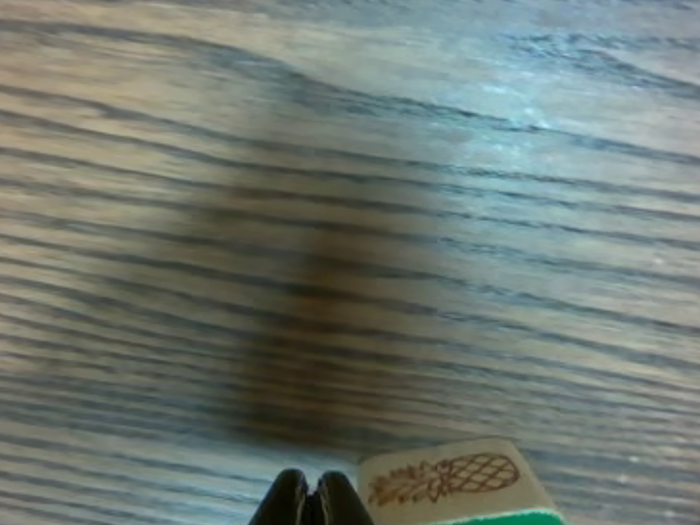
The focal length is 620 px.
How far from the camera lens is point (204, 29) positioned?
0.370 ft

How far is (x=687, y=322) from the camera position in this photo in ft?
0.377

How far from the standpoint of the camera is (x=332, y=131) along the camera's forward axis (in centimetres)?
11.4

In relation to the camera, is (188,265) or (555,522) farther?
(188,265)

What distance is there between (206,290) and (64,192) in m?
0.033

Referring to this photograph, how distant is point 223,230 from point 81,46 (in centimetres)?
4.3

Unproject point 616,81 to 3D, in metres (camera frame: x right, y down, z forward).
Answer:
(0.046, -0.032, 0.113)

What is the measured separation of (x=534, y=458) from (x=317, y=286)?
0.051 meters

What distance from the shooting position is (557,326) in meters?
0.115

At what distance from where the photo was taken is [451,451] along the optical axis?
0.113m

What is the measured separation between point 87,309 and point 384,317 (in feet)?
0.186

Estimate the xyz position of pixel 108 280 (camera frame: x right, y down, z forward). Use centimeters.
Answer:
(-4.6, 0.3, 11.6)

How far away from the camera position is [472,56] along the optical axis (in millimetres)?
113

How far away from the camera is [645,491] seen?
0.117m

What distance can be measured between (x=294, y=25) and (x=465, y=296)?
58mm

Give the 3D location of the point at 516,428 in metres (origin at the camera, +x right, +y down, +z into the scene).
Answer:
(0.031, 0.031, 0.116)

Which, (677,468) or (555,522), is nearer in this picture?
(555,522)

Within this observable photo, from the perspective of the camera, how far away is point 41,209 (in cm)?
11.5

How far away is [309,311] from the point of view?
0.116 metres

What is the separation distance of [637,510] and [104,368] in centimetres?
10.4
